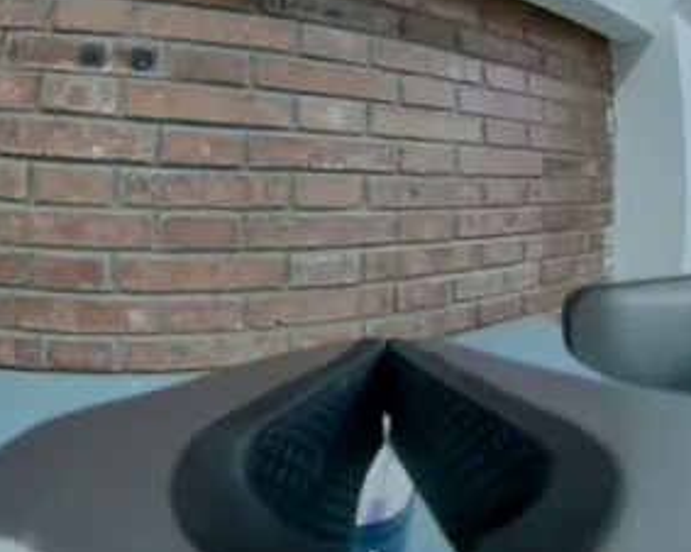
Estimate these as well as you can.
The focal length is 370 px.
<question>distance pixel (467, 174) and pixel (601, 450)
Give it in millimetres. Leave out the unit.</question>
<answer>624</answer>
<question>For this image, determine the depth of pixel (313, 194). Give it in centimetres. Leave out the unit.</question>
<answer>53.0</answer>
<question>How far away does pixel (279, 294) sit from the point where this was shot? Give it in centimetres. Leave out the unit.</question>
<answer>55.1</answer>
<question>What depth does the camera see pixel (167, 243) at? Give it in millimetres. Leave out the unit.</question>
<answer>480</answer>
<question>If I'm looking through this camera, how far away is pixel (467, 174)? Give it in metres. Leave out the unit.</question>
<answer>0.617</answer>
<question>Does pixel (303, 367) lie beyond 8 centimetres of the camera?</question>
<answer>Yes.</answer>
